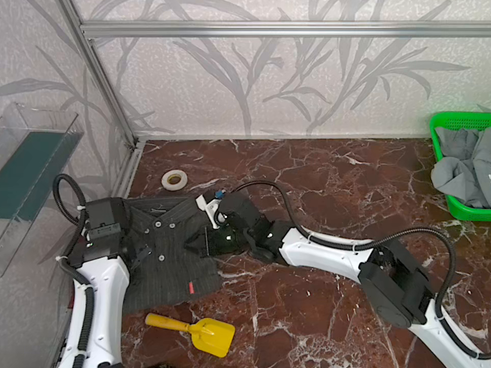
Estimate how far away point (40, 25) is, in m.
0.854
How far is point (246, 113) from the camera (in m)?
1.223
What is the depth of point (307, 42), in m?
1.031
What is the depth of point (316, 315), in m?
0.880
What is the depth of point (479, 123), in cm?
119.9
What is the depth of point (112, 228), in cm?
63.2
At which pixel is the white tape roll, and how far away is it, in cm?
(175, 179), 113.2 cm
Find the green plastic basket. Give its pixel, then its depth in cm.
(484, 174), 104.8 cm
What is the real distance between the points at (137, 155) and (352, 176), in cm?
70.2
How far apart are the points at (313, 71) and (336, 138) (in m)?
0.253
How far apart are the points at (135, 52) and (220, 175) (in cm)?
41.8
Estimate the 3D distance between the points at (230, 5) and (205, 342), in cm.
80.1
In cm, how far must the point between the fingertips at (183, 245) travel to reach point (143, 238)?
9.1
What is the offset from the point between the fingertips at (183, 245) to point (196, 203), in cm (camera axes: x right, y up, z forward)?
3.2, 10.0, -1.2
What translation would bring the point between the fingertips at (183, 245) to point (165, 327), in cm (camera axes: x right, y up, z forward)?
-3.6, -18.1, -1.8
